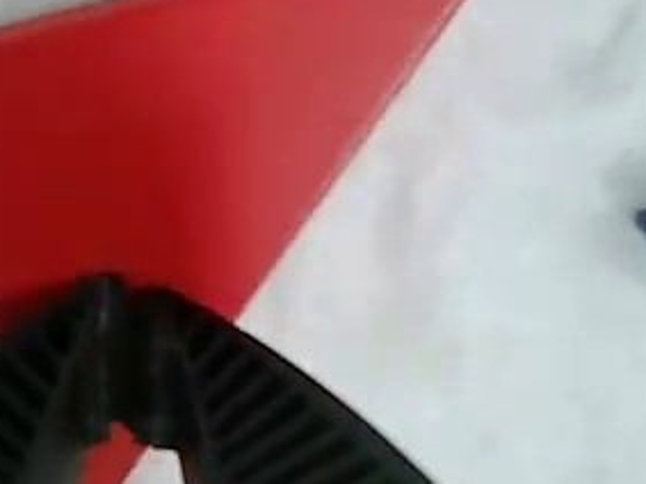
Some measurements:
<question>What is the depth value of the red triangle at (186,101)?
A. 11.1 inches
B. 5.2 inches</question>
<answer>B. 5.2 inches</answer>
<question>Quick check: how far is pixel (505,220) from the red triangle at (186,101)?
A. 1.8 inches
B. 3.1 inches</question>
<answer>A. 1.8 inches</answer>
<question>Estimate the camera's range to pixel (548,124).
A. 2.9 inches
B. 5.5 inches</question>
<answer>B. 5.5 inches</answer>
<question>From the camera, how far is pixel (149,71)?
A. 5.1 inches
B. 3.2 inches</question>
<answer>A. 5.1 inches</answer>
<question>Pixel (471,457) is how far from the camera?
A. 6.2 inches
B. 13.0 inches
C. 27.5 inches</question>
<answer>A. 6.2 inches</answer>
